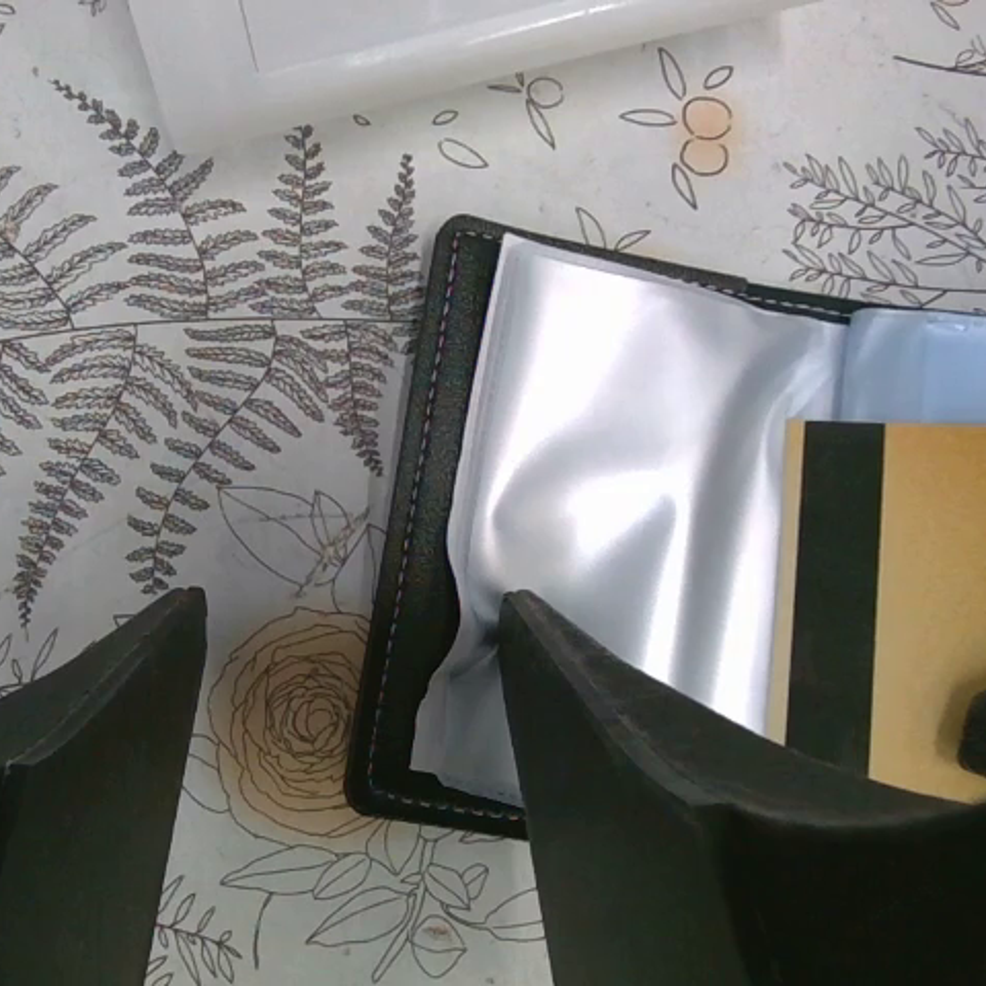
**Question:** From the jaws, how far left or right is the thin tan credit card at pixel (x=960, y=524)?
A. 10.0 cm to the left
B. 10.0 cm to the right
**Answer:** B

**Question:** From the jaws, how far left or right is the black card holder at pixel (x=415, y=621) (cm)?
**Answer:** 1.0 cm to the right.

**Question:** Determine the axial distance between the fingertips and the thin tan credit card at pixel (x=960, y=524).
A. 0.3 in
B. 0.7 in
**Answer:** A

